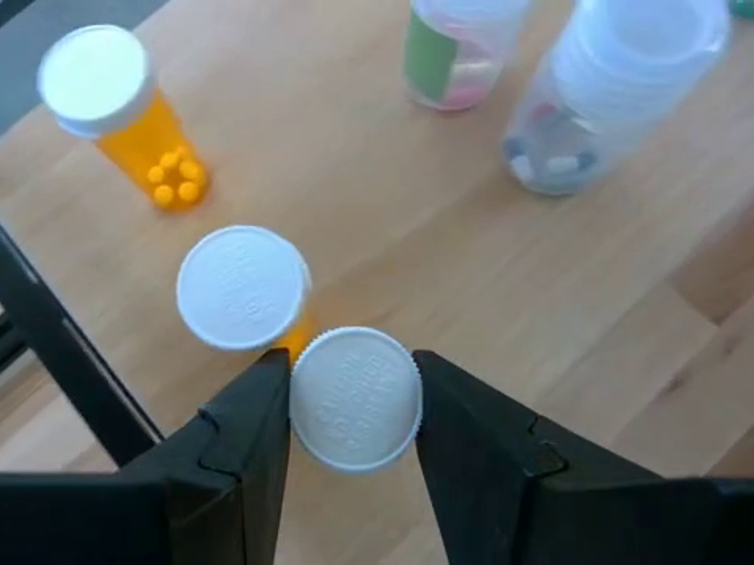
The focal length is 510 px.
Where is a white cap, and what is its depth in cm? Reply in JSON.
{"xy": [357, 375], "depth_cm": 9.3}
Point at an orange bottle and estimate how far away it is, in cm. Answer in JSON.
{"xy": [106, 101], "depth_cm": 11.5}
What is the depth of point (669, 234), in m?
0.159
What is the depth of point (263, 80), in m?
0.183
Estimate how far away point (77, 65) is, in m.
0.117
